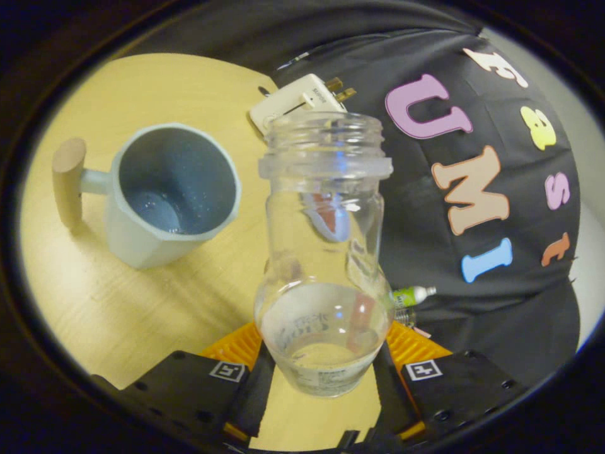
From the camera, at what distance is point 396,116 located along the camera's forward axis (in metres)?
0.632

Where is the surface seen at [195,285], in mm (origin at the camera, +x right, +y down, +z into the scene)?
(-106, 63, 175)

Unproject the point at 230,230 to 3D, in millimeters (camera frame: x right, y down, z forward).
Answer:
(-89, 4, 243)

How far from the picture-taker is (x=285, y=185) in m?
0.068

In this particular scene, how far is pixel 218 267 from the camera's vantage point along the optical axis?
20.6 cm

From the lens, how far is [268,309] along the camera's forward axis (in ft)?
0.269

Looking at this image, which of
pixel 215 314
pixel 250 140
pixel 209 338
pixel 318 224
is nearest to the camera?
pixel 318 224

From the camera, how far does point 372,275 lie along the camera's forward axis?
0.259 ft

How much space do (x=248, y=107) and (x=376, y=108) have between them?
1.739 feet

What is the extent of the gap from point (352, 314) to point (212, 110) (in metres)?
0.405

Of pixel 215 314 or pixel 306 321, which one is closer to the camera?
pixel 306 321

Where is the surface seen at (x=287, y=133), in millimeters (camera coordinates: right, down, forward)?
(-6, -36, 64)

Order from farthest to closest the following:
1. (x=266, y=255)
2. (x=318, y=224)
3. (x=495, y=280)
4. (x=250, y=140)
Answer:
1. (x=495, y=280)
2. (x=250, y=140)
3. (x=266, y=255)
4. (x=318, y=224)

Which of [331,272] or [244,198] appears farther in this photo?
[244,198]

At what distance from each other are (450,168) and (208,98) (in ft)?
2.631

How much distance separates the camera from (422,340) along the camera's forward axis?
0.084 meters

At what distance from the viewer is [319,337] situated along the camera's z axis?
2.84 inches

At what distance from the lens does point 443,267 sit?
2.355 ft

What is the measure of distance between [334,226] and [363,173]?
0.023 m

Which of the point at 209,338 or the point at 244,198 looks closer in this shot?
the point at 209,338

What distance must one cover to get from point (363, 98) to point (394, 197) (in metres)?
0.493

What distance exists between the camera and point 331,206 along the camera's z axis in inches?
2.60

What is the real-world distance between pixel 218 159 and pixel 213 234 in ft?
0.219
